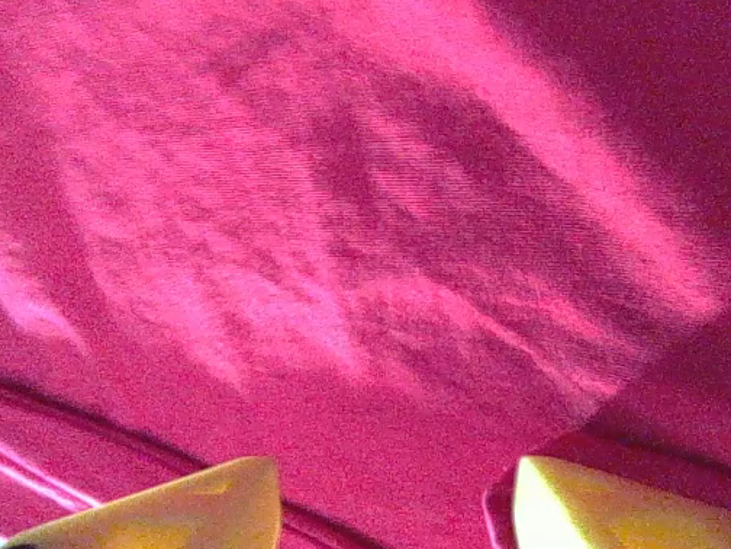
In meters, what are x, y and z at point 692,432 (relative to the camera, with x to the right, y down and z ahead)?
(0.063, 0.030, 0.106)

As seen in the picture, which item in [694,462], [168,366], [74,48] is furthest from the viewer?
[168,366]

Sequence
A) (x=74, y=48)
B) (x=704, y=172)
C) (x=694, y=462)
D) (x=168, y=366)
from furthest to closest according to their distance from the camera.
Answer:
1. (x=168, y=366)
2. (x=74, y=48)
3. (x=694, y=462)
4. (x=704, y=172)

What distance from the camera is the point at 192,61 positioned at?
0.120m

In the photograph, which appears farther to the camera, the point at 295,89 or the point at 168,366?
the point at 168,366

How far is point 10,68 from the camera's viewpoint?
0.145 m

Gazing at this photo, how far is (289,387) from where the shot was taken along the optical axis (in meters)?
0.148

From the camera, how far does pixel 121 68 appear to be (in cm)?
12.9

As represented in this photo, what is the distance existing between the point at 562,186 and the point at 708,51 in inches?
1.14

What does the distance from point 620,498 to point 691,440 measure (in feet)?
0.151

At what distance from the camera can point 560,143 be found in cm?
9.4

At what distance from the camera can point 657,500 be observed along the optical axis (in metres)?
0.071

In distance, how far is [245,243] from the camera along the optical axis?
135mm

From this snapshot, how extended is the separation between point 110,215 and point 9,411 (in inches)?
4.19

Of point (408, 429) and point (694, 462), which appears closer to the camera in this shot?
point (694, 462)

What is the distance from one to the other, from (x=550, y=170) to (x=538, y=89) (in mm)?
14

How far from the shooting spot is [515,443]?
12.3cm

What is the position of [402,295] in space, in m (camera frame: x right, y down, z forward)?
(0.008, 0.004, 0.121)

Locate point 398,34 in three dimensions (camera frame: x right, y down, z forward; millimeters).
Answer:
(6, -42, 98)

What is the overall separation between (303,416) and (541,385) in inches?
2.55

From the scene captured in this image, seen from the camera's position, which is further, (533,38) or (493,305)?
(493,305)

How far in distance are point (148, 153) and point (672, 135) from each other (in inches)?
4.39

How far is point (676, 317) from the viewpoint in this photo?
9.7 cm
